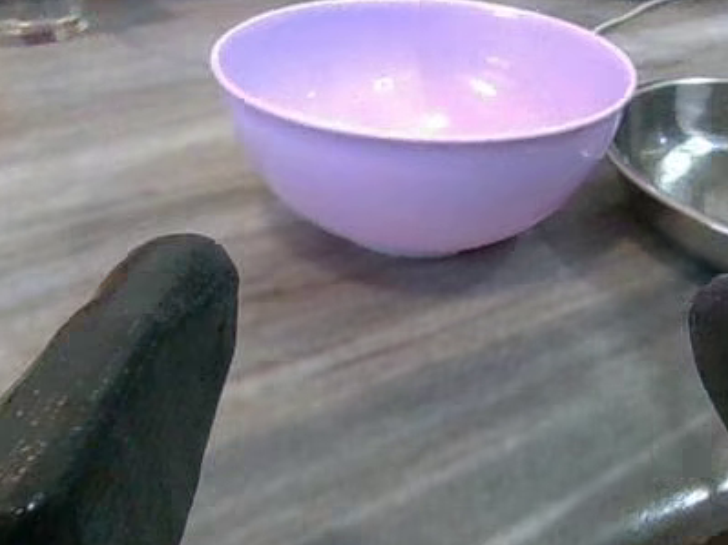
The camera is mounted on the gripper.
Is distance camera to the point at (446, 265) smaller than 12 centimetres? Nope
Is the camera closer to the point at (68, 467) than to the point at (374, 174)? Yep
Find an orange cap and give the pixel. Not in frame
Where in the image can you see a purple bowl? (422, 108)
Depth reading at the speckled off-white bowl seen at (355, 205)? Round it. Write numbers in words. Not in the image
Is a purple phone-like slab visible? Nope
